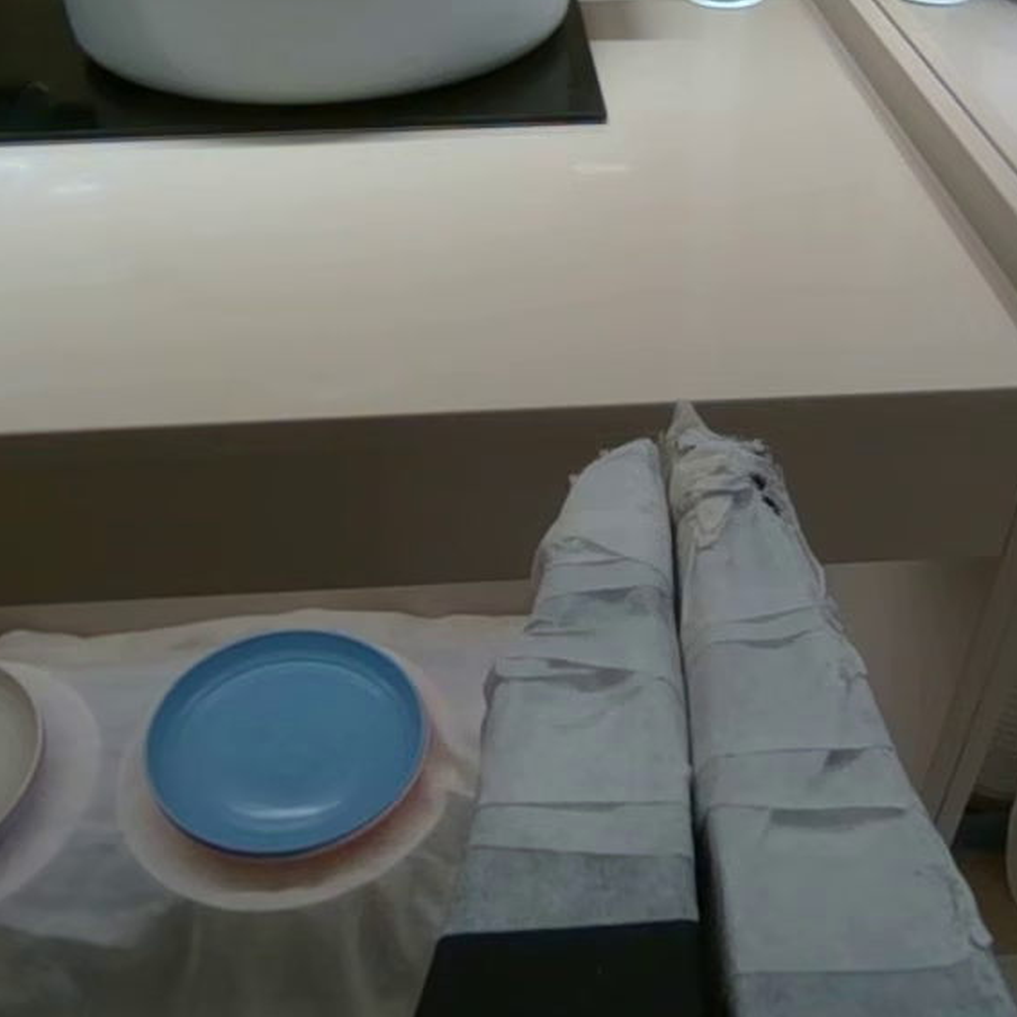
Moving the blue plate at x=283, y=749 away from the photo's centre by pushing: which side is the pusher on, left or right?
right

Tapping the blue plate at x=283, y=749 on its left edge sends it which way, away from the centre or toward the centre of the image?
toward the centre

